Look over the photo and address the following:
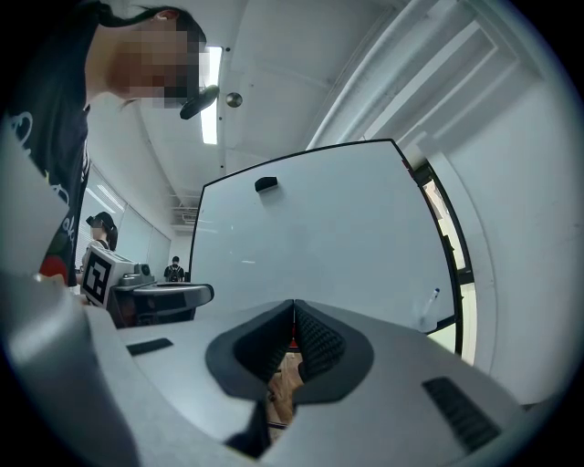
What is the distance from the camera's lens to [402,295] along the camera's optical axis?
0.385 m

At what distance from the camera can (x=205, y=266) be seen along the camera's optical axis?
24.29 inches

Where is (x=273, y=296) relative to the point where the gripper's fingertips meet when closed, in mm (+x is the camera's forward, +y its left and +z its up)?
(388, 72, -193)

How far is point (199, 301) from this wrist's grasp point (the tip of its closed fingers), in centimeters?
13.3

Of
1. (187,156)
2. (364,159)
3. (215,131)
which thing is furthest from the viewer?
(187,156)

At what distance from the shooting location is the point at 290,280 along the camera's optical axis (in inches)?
19.72

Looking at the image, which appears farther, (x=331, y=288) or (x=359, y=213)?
(x=359, y=213)

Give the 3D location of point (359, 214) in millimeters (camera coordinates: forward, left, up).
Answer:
(514, -259, 71)

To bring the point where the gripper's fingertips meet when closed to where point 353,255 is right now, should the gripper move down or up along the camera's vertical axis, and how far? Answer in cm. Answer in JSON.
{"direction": "down", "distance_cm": 3.1}

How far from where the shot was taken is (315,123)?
1.782 metres

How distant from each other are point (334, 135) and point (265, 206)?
0.795m

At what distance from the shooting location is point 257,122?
1.783 metres

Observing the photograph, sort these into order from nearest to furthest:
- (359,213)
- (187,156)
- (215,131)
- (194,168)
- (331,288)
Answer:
(331,288), (359,213), (215,131), (187,156), (194,168)

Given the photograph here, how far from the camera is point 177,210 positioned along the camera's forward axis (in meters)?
3.622

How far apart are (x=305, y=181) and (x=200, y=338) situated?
656 mm

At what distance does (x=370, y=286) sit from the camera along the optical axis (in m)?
0.426

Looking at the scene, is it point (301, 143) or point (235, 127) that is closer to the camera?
point (235, 127)

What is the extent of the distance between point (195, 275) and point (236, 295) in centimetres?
29.2

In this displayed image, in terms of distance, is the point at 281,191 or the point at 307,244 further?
the point at 281,191

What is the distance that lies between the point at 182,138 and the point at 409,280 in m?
3.365

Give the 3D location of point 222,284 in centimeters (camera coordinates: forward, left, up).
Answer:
(56.4, 32.6, -23.5)

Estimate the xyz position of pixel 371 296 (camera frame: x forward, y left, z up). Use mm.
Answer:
(413, -269, -222)

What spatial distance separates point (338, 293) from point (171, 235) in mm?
5273

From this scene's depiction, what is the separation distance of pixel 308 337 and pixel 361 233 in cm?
48.0

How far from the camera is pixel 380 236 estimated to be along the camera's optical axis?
0.469 metres

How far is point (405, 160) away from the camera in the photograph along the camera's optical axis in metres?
0.533

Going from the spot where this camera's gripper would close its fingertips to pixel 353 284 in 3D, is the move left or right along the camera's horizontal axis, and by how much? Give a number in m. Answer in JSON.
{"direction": "right", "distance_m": 0.215}
